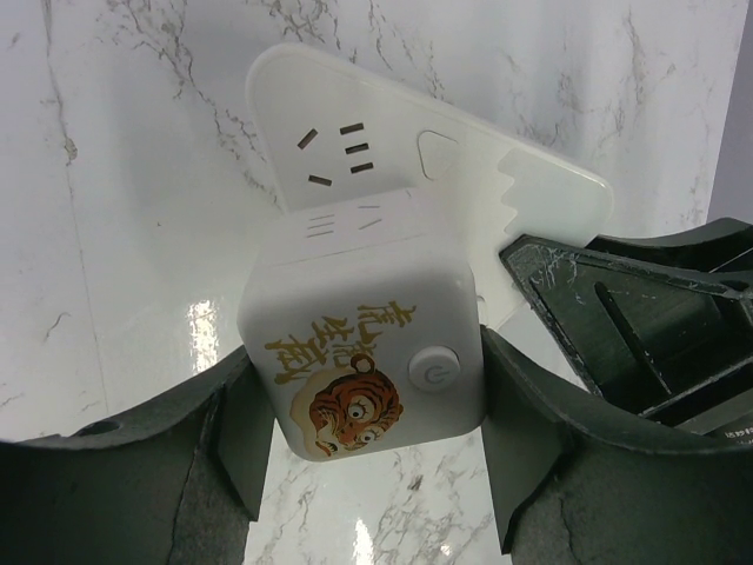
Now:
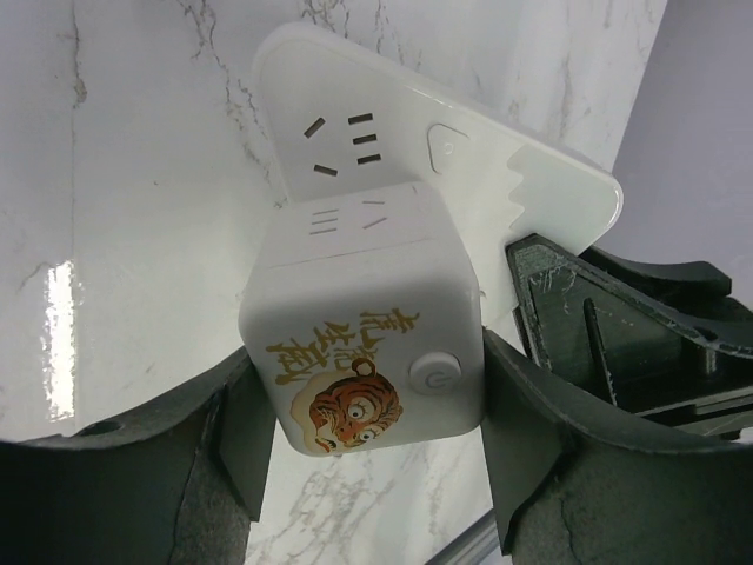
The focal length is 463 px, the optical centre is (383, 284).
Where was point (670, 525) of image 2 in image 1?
on the gripper
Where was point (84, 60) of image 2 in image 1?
[69, 120]
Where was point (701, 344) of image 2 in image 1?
moved
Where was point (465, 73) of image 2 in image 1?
[492, 56]
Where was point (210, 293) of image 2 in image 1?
[234, 327]
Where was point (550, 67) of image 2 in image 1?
[605, 29]
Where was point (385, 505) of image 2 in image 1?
[484, 542]
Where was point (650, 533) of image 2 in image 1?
on the gripper
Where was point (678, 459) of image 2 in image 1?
on the gripper
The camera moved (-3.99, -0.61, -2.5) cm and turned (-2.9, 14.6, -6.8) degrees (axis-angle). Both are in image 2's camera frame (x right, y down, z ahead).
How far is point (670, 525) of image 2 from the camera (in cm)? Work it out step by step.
Same point in image 1: it moves with the camera, so can't triangulate
Depth by eye ≈ 5.3 cm
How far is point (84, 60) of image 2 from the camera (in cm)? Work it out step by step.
Same point in image 1: (69, 120)
Lens distortion: small
Without the rotation = (69, 120) rotated by (2.9, -14.6, 6.8) degrees = (-124, -7)
Disparity in x = -124 - 84 = -208 px
Pixels from centre = -124 - 383 = -507 px
Depth = (focal length * move right - pixels from centre * move ahead) / disparity = (463 * (-3.99) - (-507) * (-2.5)) / (-208) = (-1847.37 - 1267.5) / (-208) = -3114.87 / (-208) = 15.0 cm
